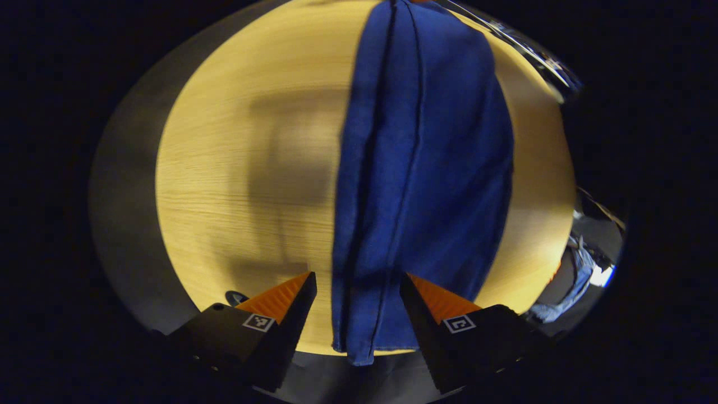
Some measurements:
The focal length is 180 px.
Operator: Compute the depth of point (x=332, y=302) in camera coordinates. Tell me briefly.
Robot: The camera is separated from point (x=332, y=302) by 16.0 centimetres.
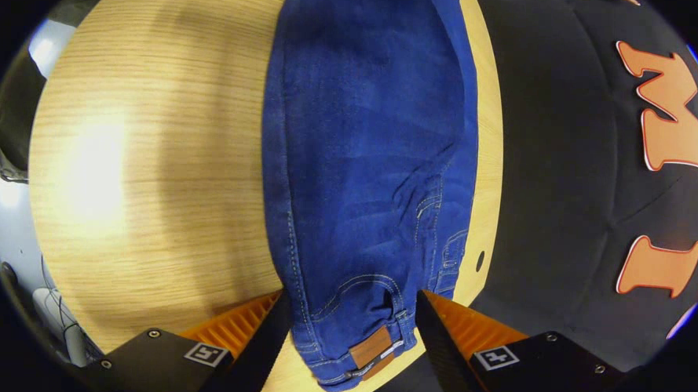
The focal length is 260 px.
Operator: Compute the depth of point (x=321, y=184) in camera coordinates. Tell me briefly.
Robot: The camera is separated from point (x=321, y=184) by 13.0 centimetres.
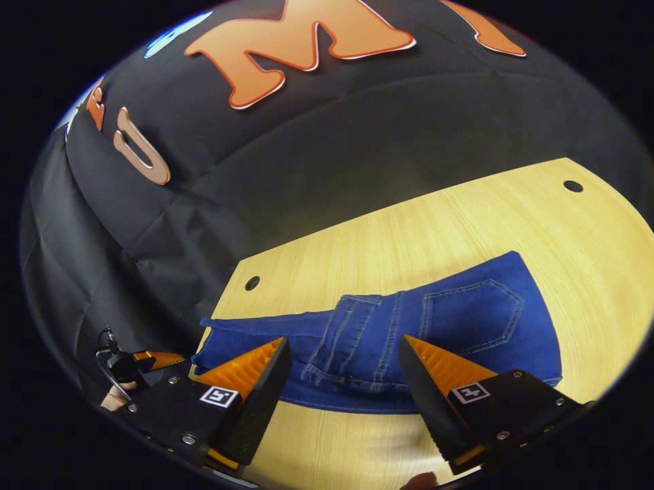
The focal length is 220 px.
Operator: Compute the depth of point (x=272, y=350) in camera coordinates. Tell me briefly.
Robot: The camera is separated from point (x=272, y=350) by 12.8 centimetres.
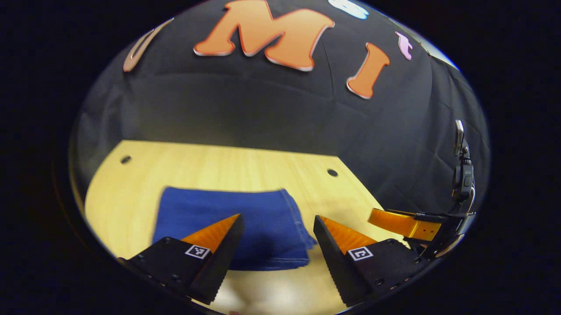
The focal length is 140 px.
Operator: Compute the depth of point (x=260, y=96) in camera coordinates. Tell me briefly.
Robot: The camera is separated from point (x=260, y=96) by 41.8 centimetres.
